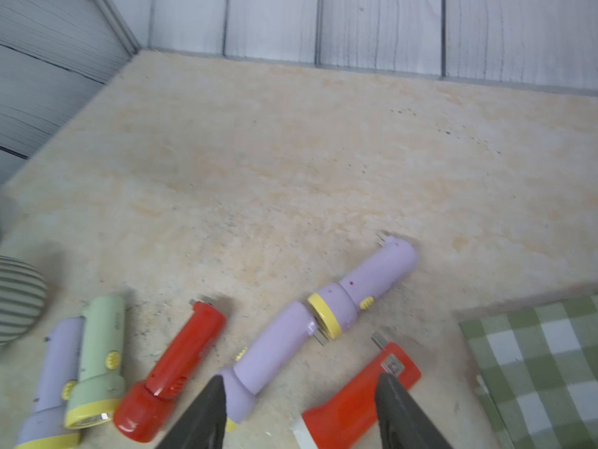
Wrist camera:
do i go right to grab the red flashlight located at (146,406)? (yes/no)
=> no
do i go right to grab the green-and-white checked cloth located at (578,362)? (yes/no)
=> yes
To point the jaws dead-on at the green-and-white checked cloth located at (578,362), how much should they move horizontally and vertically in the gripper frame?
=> You'd move 22.6 centimetres to the right and 9.8 centimetres down.
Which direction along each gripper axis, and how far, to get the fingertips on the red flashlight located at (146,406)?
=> In the end effector's own frame, reaching the red flashlight located at (146,406) takes a move of 14.8 centimetres to the left, 15.5 centimetres down and 8.5 centimetres forward.
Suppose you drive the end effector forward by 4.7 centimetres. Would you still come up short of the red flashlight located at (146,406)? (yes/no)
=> yes
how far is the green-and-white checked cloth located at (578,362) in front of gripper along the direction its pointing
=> It's 8.7 centimetres.
